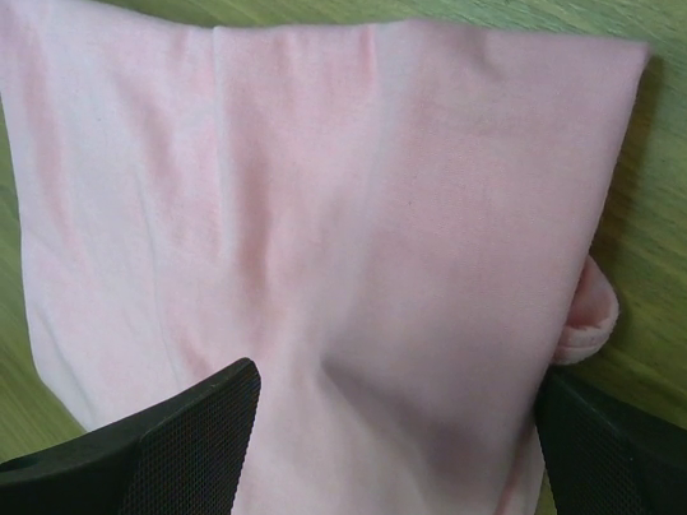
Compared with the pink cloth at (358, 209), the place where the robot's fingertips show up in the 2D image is lower.
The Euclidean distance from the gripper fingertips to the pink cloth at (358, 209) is 48 millimeters.
